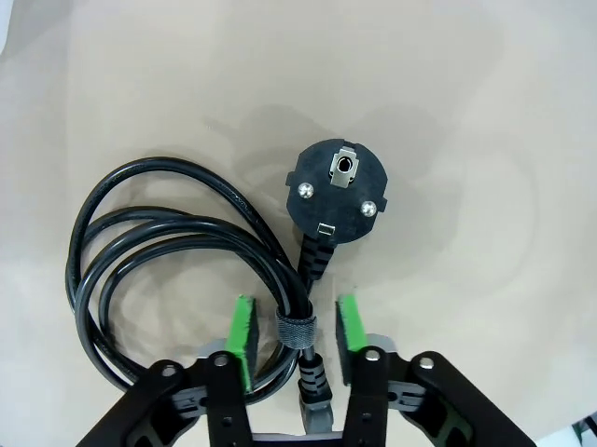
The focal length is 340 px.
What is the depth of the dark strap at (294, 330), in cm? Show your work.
Actual size ≈ 1.6 cm
Edges: (277, 329), (315, 332)
Apparent size = sqrt((315 - 277)^2 + (332 - 329)^2) = 38 px
Distance from the camera = focal length * actual size / apparent size = 340 * 1.6 / 38 = 14.3 cm
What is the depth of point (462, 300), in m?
0.170
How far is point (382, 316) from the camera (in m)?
0.169
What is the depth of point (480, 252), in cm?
16.0
